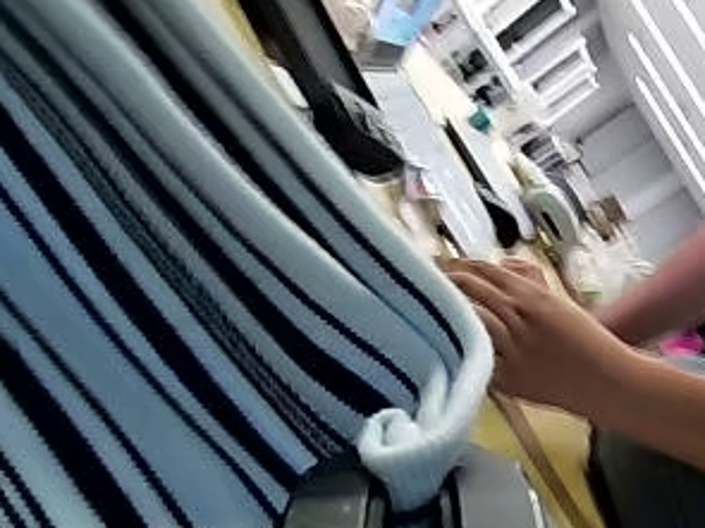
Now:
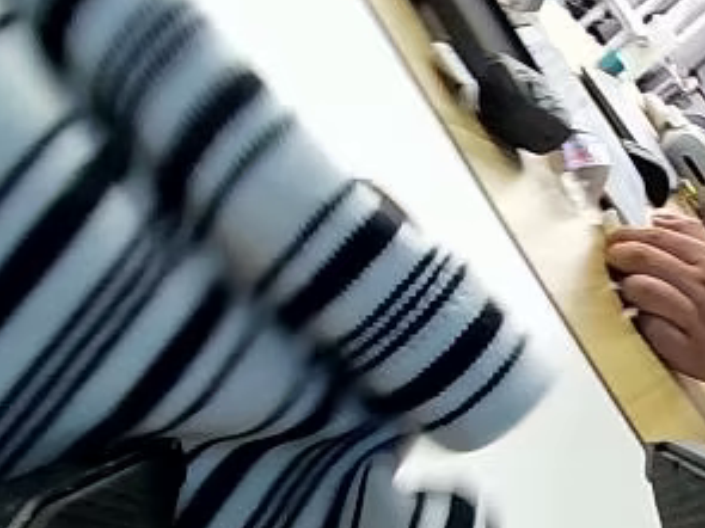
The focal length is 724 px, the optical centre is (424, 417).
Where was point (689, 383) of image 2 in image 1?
[506, 402]
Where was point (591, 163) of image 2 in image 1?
[427, 197]
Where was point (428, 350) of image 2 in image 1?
moved
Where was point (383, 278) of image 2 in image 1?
moved
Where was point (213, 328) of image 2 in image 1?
moved
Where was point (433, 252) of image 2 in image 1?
moved
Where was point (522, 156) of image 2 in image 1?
[361, 180]
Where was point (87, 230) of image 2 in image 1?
moved
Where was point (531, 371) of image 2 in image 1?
moved
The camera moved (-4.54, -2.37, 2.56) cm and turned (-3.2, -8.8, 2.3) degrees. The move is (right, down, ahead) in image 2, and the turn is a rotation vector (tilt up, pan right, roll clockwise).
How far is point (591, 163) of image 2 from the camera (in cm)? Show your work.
In image 1: (427, 197)
Lens distortion: small
Without the rotation = (427, 197) rotated by (3.2, 8.8, -2.3) degrees = (530, 147)
Parallax in x = 530 - 591 = -61 px
Pixels from centre = 530 - 424 = 106 px
Depth = (focal length * move right - pixels from centre * move ahead) / parallax = (724 * (-4.54) - 106 * 2.56) / (-61) = (-3286.96 - 271.36) / (-61) = -3558.32 / (-61) = 58.3 cm
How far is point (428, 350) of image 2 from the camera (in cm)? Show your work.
In image 1: it moved, so can't triangulate
Estimated depth ≈ 9.9 cm
